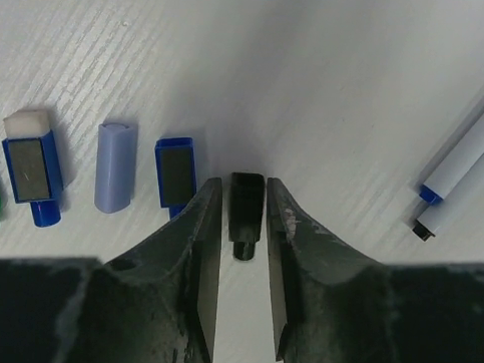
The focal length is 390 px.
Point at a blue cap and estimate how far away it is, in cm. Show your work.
Location: (117, 137)
Edge pixels: (113, 212), (118, 123)
Apparent span = √((118 - 113)² + (212 - 123)²) = 89 px
True span ≈ 3.2 cm
Depth = focal length × true span / apparent span = 390 × 3.2 / 89 = 14.0 cm
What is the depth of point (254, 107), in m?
0.14
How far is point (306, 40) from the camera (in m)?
0.14
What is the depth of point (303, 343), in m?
0.06
